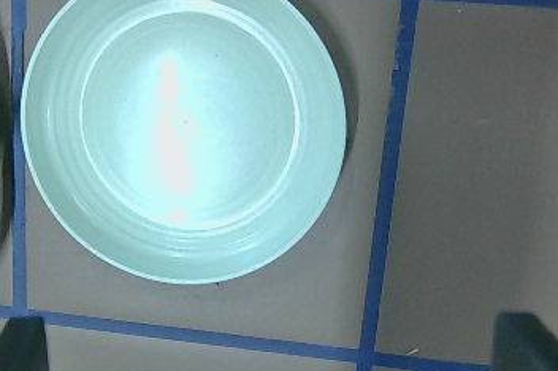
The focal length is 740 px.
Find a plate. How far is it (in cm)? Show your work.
Pixel: (183, 124)
Opposite edges: (21, 121), (344, 121)
Span in pixels = 344 − 21 = 323 px
Physical span ≈ 19.4 cm
Depth = focal length × physical span ÷ span in pixels = 740 × 19.4 ÷ 323 = 44.4 cm
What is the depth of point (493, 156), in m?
0.441
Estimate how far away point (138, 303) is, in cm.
50.0
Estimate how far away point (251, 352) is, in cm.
49.7
